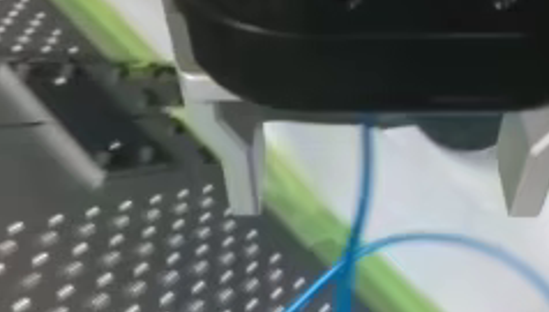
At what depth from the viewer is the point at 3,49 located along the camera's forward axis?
0.432 m

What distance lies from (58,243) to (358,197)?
22.2 cm

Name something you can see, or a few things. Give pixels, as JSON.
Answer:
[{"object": "blue cable", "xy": [349, 246]}]

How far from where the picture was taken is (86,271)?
1.030 feet

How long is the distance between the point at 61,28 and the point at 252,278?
0.234m

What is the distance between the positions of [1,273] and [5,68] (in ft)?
0.517

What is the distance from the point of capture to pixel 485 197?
610mm

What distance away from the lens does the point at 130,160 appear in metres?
0.390

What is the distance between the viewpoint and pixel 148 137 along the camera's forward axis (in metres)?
0.422

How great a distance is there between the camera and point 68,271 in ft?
1.013

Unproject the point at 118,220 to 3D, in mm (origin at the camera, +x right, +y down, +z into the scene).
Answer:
(-76, 32, 352)

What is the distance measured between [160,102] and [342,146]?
0.155m

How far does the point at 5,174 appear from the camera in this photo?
13.47 inches

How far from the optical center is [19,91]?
1.316 feet

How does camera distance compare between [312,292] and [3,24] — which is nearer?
[312,292]

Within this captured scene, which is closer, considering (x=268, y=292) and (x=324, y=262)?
(x=268, y=292)

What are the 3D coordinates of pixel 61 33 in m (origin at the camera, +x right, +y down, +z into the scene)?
(-0.141, -0.081, 0.481)

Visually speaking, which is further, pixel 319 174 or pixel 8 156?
pixel 319 174
